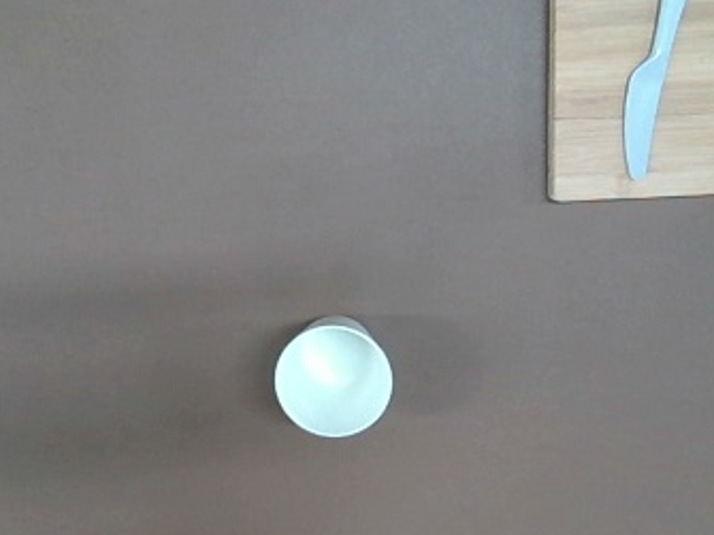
### need width of the white cup
8 centimeters

### Guess how far the white cup is from the lens.
59 centimeters

